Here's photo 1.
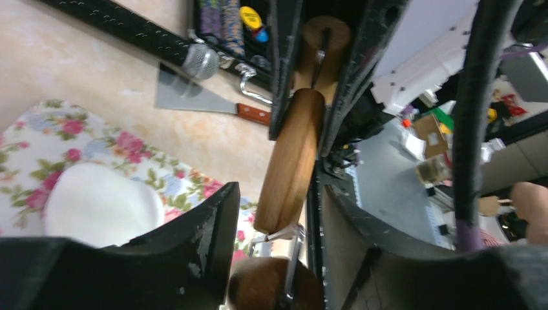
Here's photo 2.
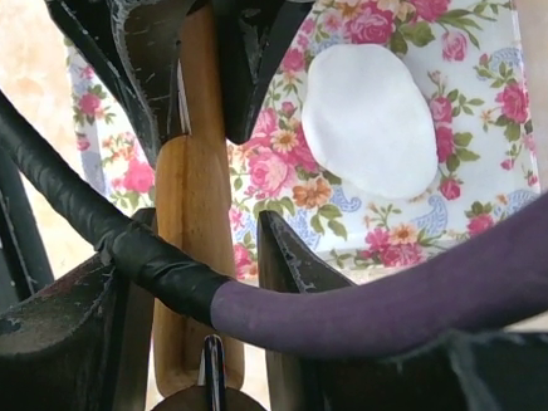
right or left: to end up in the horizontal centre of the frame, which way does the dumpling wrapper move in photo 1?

right

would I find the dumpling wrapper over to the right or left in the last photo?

right

